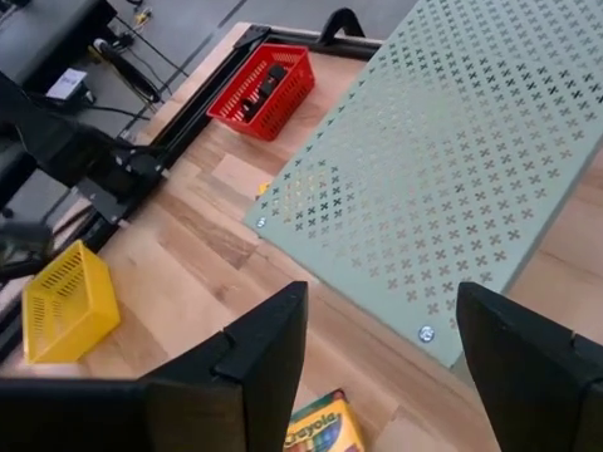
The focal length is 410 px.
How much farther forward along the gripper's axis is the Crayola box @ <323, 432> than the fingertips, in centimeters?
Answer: 16
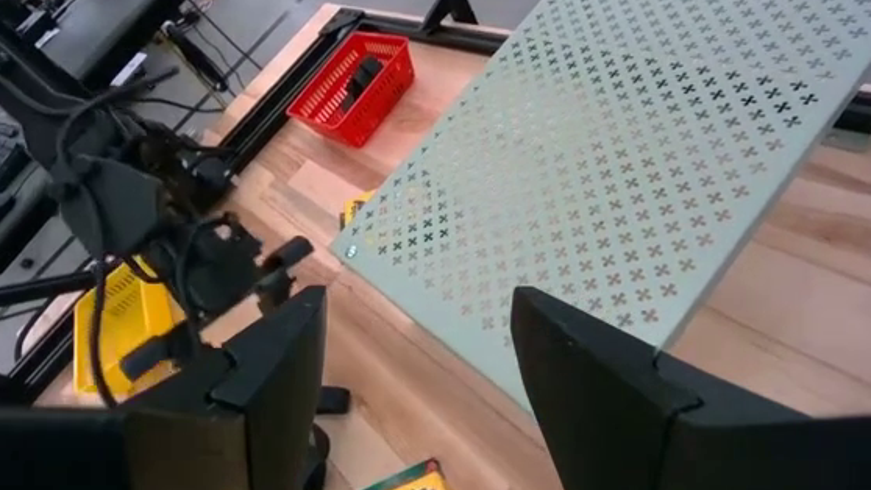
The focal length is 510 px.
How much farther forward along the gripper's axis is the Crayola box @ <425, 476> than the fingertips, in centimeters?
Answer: 18
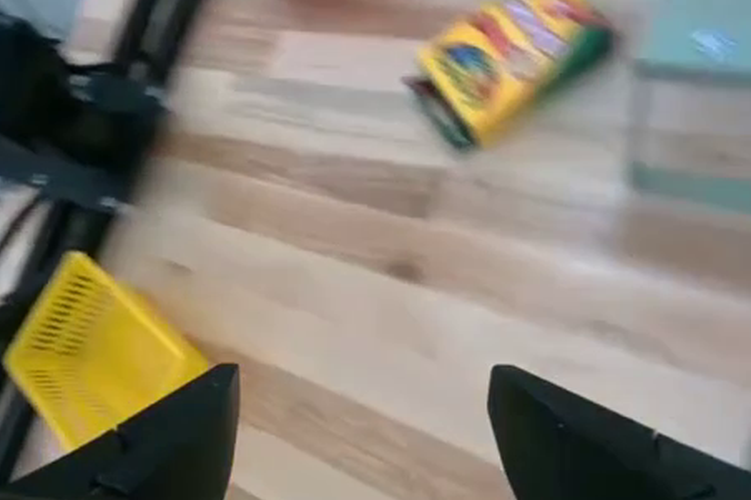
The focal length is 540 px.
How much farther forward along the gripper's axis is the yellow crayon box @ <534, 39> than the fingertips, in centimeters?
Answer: 27
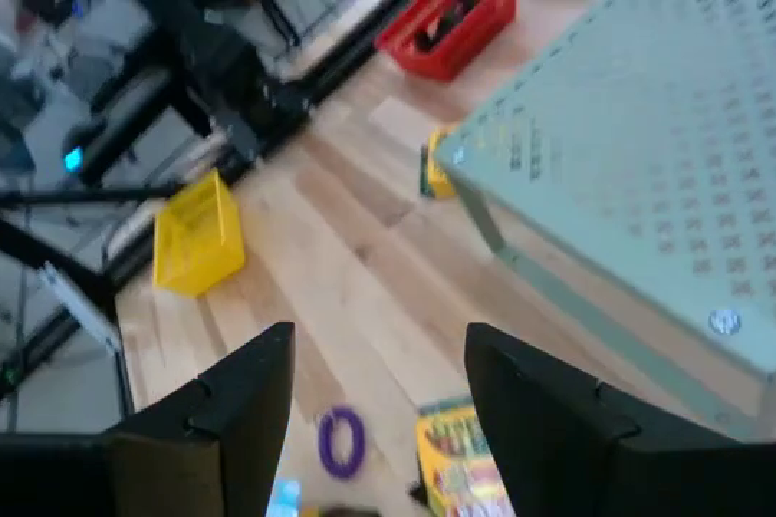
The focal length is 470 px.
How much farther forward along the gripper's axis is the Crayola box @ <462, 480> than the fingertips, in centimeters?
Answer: 13
